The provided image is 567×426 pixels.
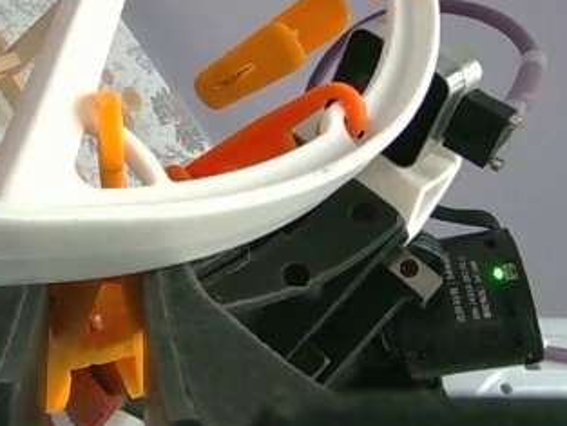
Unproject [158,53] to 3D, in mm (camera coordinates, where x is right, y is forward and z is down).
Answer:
(-152, 935, -194)

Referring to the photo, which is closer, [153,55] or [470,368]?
[470,368]

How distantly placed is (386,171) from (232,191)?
160mm

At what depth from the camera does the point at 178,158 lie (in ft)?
2.893

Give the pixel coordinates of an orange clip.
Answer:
[73,330]

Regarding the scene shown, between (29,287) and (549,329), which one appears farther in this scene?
(549,329)

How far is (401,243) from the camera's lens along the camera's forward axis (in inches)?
11.16

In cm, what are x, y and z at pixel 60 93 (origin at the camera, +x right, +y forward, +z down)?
(-3.6, 12.1, -1.9)

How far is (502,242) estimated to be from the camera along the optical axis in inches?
13.43

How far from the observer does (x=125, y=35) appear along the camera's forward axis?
90.1 cm

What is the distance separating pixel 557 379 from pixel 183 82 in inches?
24.50

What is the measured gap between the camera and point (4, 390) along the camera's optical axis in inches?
2.82

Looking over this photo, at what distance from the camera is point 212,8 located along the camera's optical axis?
92.1cm

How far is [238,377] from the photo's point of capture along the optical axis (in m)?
0.081

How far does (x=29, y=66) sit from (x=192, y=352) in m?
0.681

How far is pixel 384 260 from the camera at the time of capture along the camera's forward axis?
279mm

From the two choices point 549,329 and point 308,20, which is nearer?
point 308,20
